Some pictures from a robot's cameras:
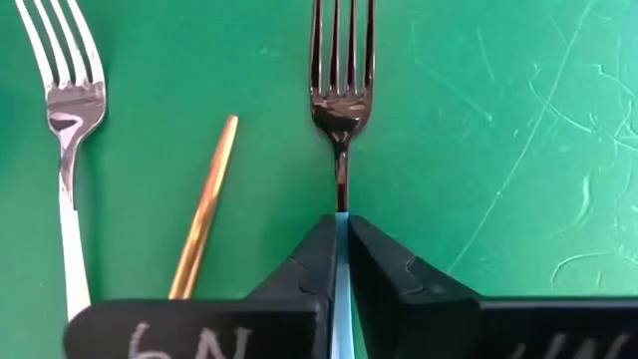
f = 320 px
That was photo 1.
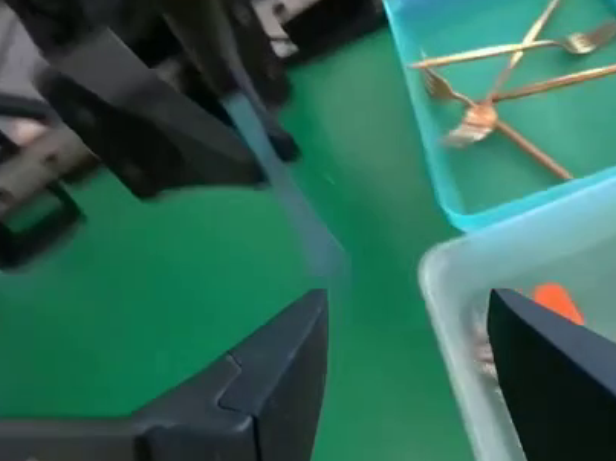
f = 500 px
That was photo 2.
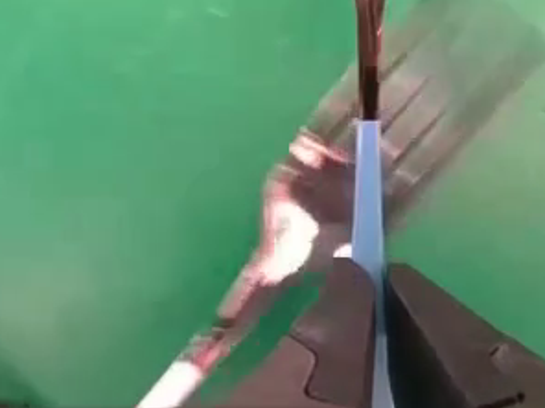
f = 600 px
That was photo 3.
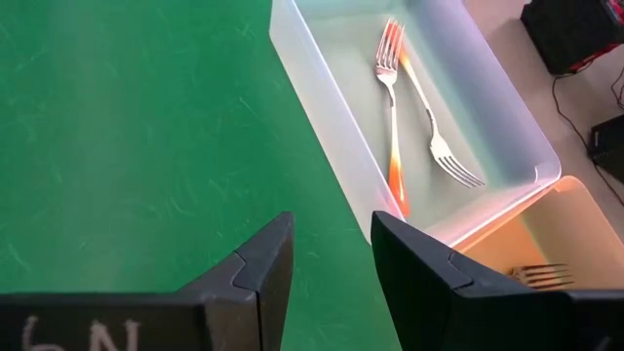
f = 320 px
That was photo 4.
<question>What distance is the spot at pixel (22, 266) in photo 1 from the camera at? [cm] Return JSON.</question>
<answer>{"result_cm": 10.5}</answer>
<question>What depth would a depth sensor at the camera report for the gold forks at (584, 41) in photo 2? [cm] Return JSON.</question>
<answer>{"result_cm": 38.8}</answer>
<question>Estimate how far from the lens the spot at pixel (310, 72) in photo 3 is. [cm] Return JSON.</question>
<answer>{"result_cm": 13.0}</answer>
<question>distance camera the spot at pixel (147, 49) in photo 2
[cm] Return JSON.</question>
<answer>{"result_cm": 18.9}</answer>
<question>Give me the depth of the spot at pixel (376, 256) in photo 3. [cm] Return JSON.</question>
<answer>{"result_cm": 10.3}</answer>
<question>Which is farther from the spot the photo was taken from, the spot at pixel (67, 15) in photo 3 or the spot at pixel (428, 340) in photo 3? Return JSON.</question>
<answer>{"result": "spot at pixel (67, 15) in photo 3"}</answer>
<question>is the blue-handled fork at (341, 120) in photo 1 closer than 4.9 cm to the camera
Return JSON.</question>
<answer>{"result": false}</answer>
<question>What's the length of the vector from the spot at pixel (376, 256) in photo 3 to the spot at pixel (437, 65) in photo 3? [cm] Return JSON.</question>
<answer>{"result_cm": 5.0}</answer>
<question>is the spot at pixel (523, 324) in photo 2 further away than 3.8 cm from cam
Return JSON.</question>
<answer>{"result": true}</answer>
